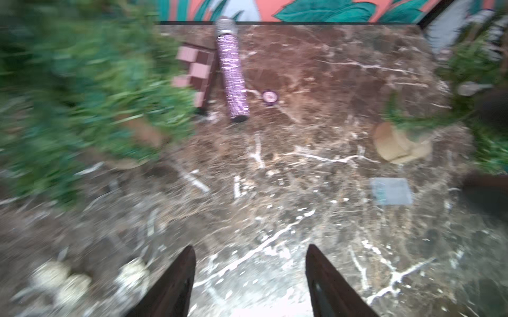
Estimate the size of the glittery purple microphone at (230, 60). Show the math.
Actual size ≈ 23.2 cm
Opposite edges: (224, 16), (239, 121)
Apparent size = √((239 - 224)² + (121 - 16)²) = 106 px
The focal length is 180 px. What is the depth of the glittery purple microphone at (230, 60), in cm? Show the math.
Distance from the camera = focal length × actual size / apparent size = 180 × 23.2 / 106 = 39.4 cm
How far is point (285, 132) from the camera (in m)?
0.39
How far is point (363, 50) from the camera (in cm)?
51.0
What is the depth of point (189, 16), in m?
0.46
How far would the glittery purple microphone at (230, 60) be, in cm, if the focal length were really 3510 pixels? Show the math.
Distance from the camera = focal length × actual size / apparent size = 3510 × 23.2 / 106 = 768.2 cm
